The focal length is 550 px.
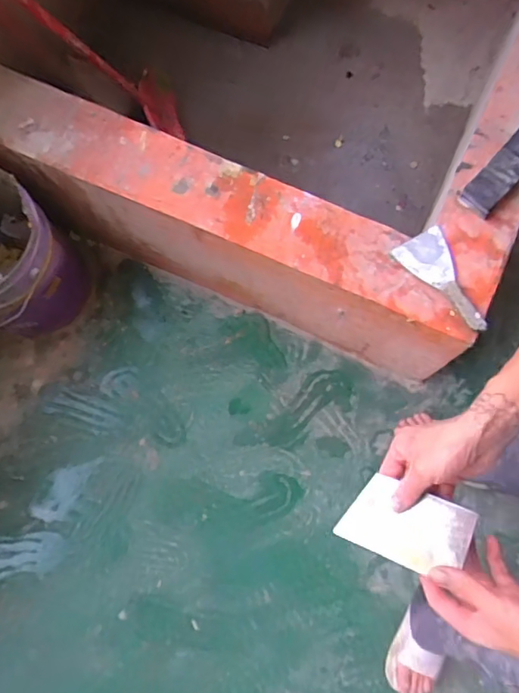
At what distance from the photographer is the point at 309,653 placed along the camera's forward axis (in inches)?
49.62

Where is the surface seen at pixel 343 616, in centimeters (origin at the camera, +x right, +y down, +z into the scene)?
(19.6, 63.3, 127.7)

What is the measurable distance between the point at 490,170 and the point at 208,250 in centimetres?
59.7

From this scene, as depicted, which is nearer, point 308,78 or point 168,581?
point 168,581

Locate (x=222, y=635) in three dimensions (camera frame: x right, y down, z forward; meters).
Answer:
(-0.084, 0.663, 1.259)

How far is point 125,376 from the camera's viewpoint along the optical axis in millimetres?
1407

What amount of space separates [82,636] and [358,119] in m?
1.451

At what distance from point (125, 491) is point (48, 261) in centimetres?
56.9

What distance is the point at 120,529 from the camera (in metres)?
1.324

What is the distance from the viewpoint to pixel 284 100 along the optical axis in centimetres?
152.6

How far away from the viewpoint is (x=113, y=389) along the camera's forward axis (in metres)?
1.402

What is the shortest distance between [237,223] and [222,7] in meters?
0.694

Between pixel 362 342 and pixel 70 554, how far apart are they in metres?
0.848

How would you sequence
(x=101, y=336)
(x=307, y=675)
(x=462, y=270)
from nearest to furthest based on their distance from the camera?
(x=462, y=270)
(x=307, y=675)
(x=101, y=336)

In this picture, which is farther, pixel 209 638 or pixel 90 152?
pixel 209 638

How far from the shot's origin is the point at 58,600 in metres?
1.268

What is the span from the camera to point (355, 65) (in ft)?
5.033

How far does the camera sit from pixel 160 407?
1.387 m

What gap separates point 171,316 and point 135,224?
29.0 cm

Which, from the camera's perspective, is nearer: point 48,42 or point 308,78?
point 48,42

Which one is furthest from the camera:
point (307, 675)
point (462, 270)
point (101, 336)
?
point (101, 336)

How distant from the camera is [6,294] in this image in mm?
1140

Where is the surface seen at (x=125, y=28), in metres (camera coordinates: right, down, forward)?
(-0.381, -0.903, 1.571)
